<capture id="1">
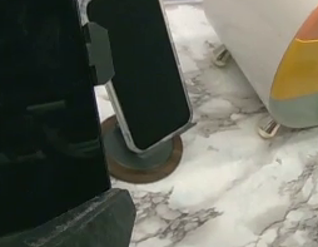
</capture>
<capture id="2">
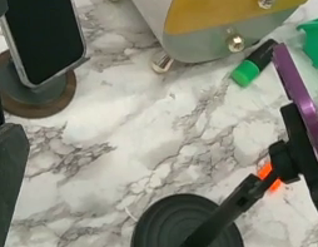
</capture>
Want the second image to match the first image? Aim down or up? Up.
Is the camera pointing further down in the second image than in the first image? Yes.
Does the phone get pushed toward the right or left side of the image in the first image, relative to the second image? Right.
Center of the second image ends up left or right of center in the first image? Right.
